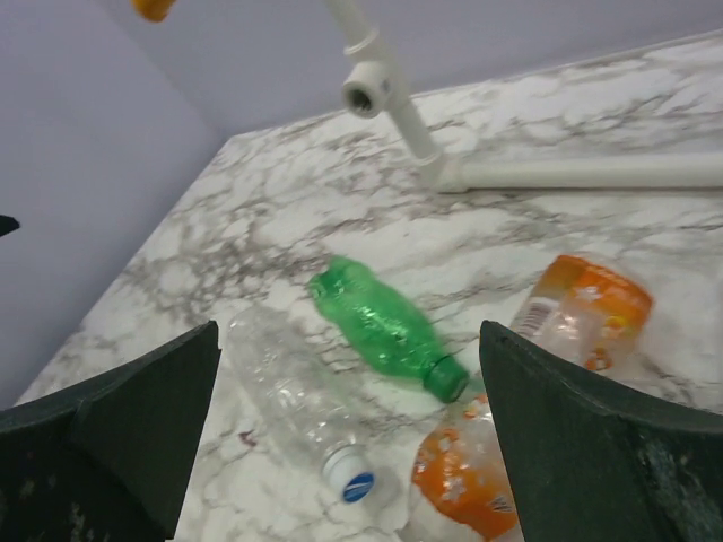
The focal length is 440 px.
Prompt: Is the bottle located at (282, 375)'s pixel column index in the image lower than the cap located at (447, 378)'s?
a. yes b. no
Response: a. yes

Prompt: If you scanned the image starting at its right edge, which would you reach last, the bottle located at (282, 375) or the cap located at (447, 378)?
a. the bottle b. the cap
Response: a. the bottle

